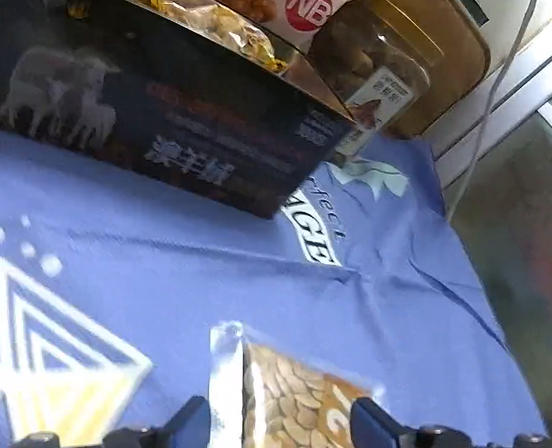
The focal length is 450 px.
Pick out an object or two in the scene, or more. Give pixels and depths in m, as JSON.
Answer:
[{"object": "blue cloth", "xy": [36, 205], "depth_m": 0.167}]

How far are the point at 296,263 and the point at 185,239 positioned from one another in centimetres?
6.7

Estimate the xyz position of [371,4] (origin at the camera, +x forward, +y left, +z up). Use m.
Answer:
(0.370, -0.084, 0.206)

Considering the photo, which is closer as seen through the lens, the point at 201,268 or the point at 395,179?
the point at 201,268

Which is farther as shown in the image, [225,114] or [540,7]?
[540,7]

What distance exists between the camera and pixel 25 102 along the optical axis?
0.183 m

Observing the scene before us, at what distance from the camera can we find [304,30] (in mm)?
335

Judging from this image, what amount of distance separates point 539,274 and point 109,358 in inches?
22.08

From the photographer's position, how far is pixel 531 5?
349mm

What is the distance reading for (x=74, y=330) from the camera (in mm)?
140

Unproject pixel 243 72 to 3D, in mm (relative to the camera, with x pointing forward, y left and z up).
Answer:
(208, 16, 74)

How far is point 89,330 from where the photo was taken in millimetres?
144

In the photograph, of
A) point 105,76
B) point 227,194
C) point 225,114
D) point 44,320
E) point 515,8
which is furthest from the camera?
point 515,8

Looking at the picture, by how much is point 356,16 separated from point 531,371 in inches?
19.04

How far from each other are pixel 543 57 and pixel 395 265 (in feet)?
1.506

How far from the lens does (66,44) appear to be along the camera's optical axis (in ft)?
0.562

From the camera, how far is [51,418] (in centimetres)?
11.3

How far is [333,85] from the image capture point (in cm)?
39.3
